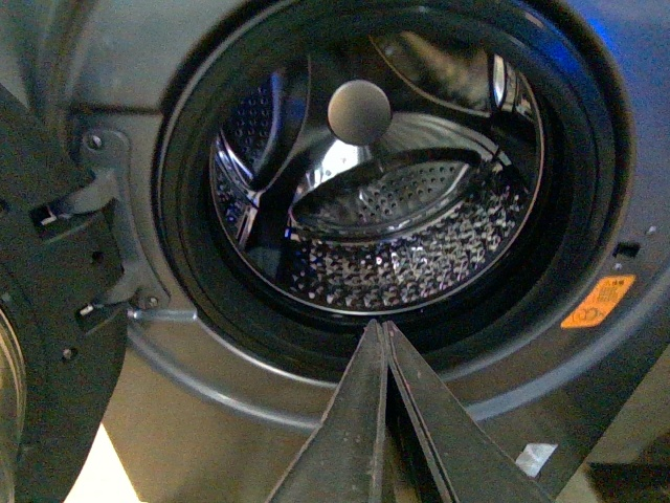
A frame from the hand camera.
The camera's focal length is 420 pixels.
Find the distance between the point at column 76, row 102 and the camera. It's 10.0 in away.
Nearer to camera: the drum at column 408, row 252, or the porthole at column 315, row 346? The porthole is closest.
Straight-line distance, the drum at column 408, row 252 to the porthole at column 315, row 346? roughly 16.2 in
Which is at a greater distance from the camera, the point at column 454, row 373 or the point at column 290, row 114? The point at column 290, row 114, by depth.
